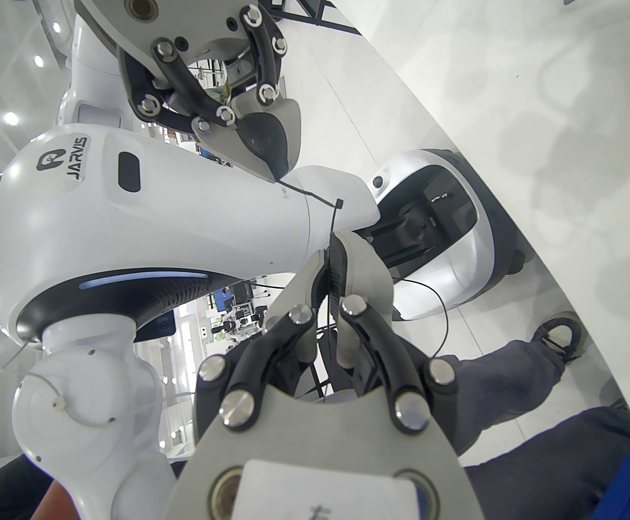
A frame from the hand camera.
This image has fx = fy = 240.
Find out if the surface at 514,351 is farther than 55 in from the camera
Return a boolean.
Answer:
false
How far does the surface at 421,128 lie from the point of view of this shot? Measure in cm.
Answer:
113.9 cm or so.
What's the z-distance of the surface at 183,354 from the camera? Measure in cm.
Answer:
I'd estimate 357.7 cm.
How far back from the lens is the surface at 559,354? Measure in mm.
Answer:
I'd say 609 mm.
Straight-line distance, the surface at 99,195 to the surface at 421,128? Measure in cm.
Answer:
Roughly 128.5 cm.
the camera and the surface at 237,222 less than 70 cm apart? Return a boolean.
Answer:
true
